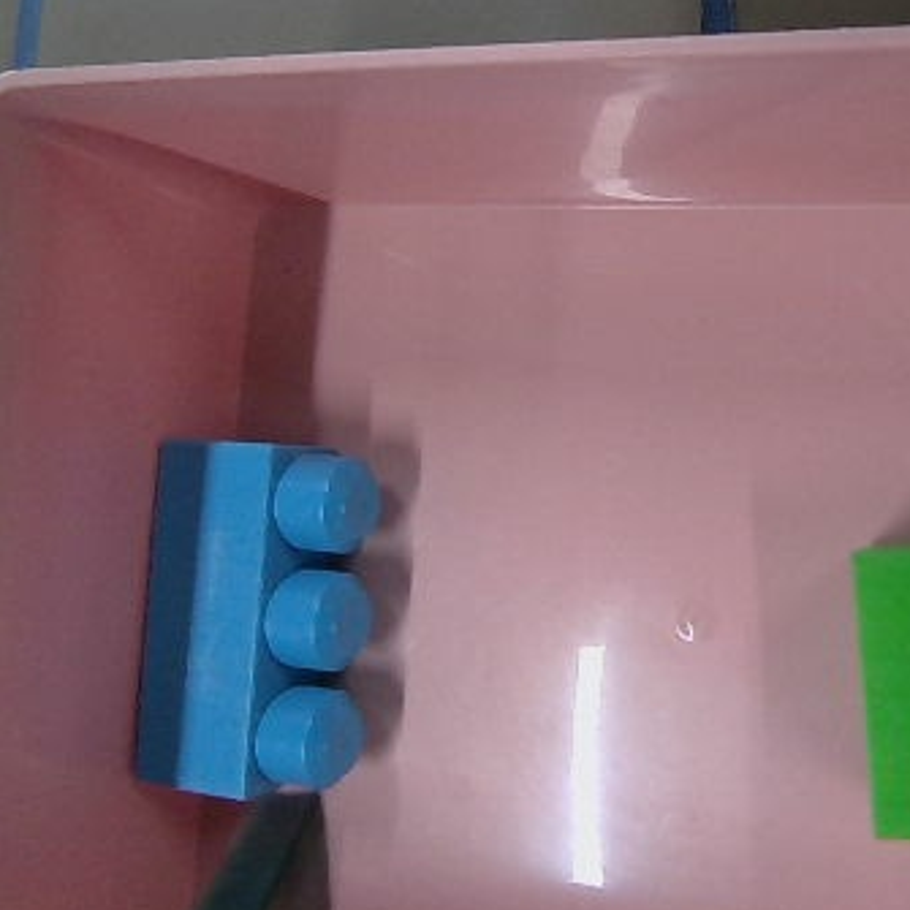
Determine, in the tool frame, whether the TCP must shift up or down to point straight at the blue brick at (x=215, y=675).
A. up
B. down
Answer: B
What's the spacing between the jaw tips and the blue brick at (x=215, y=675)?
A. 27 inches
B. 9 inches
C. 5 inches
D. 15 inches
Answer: B
